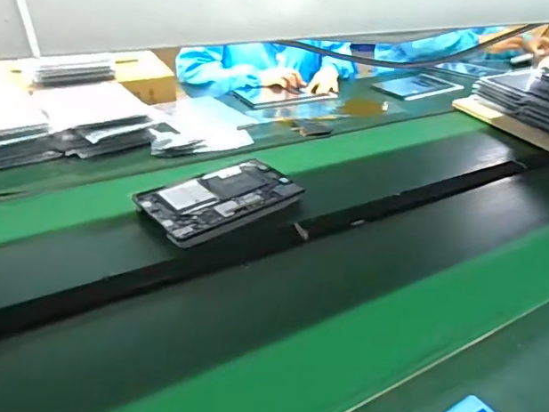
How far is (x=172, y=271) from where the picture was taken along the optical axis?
2.494ft

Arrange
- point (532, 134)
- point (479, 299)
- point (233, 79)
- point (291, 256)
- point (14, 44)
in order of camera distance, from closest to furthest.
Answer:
point (14, 44) → point (479, 299) → point (291, 256) → point (532, 134) → point (233, 79)

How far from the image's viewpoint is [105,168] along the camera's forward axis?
1061 mm

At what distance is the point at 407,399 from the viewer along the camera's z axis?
562 mm

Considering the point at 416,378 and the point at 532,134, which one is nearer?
the point at 416,378

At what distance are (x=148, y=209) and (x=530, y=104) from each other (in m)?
0.990

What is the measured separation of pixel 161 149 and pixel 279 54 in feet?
2.322

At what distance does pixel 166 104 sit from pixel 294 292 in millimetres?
726

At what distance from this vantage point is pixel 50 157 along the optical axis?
106.4cm

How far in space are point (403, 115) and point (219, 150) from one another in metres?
0.595

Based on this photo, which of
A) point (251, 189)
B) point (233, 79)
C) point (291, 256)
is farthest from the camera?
point (233, 79)

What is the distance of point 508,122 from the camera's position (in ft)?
4.118

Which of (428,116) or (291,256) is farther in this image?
(428,116)

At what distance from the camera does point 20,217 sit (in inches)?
37.56

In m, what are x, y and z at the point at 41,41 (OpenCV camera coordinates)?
(-0.109, -0.080, 0.253)

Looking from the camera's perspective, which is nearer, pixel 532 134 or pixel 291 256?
pixel 291 256

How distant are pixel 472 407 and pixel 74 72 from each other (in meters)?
1.176

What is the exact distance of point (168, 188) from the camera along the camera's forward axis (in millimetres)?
920

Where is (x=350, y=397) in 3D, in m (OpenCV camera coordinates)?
(0.087, 0.209, 0.558)

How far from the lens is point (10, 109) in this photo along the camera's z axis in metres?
1.128

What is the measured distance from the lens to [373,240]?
2.786ft

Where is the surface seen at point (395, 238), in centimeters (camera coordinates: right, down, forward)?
(21.9, 5.8, 87.3)

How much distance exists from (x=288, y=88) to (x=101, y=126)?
24.34 inches
